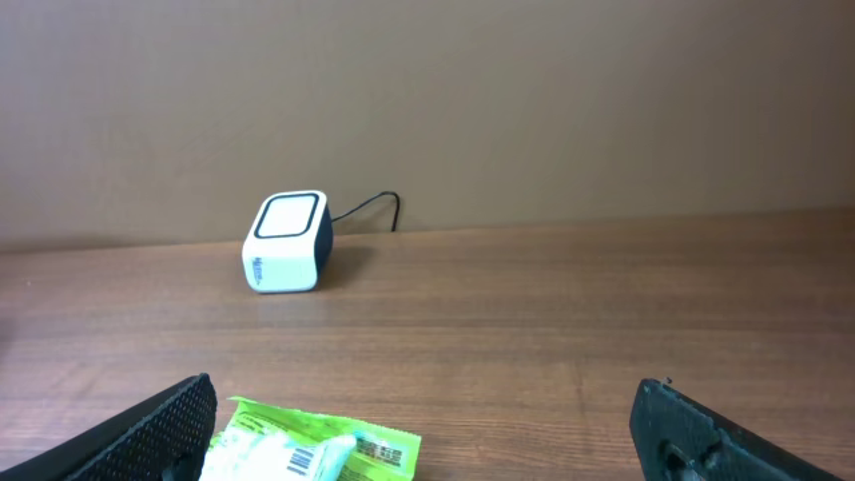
Question: In photo terms, if a rope tied to the white box-shaped scanner is pulled rightwards, does the white box-shaped scanner move toward the centre or away from the centre?
A. toward the centre
B. away from the centre
Answer: A

Question: Stretching a string straight from the camera to each, which of the white box-shaped scanner or the green packet @ 381,461 needs less string?
A. the white box-shaped scanner
B. the green packet
Answer: B

Question: Treated as a south-up map, would the green packet @ 381,461 lie to the north of the white box-shaped scanner?
A. no
B. yes
Answer: B

Question: Making a collage where they overlap and the real depth order is kept, which of the green packet @ 381,461 or the white box-shaped scanner goes behind?
A. the white box-shaped scanner
B. the green packet
Answer: A

Question: In standard image coordinates, is the x value of the white box-shaped scanner less than half the image width?
A. yes
B. no
Answer: A

Question: After applying np.flipud to the image, which would appear lower, the white box-shaped scanner or the green packet @ 381,461?
A. the white box-shaped scanner
B. the green packet
Answer: A

